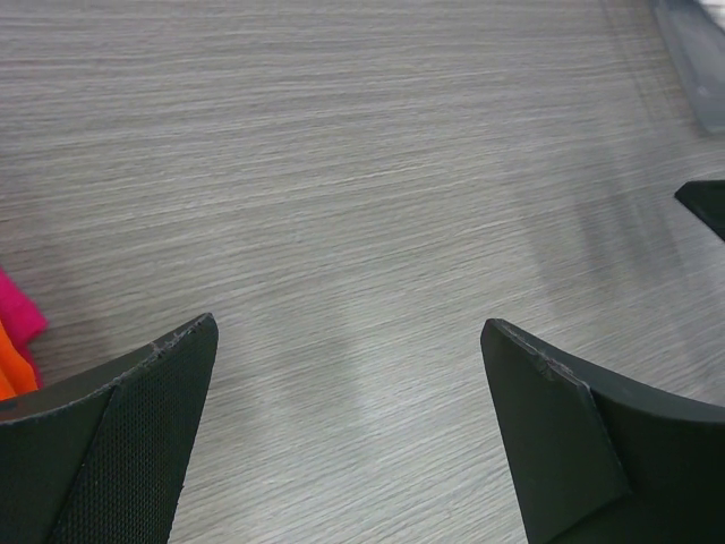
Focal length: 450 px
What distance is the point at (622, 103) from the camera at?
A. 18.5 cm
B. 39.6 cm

B

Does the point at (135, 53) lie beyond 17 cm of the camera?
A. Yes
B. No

A

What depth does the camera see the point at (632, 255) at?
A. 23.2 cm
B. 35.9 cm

B

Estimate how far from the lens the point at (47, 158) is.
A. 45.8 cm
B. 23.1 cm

B

